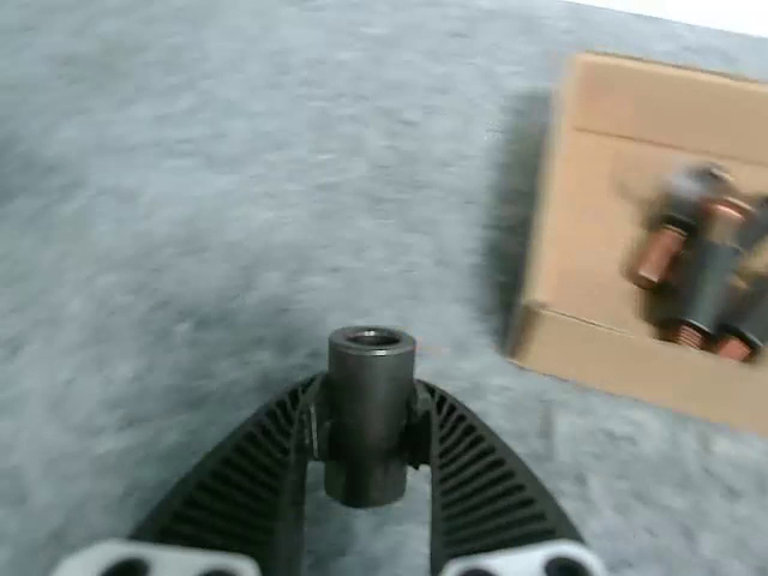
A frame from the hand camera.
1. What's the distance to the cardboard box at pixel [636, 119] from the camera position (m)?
0.273 metres
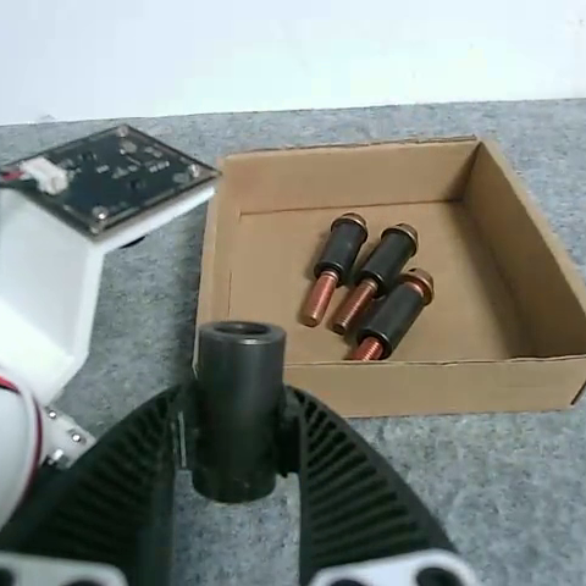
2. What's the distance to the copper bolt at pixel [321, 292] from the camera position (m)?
0.275 metres
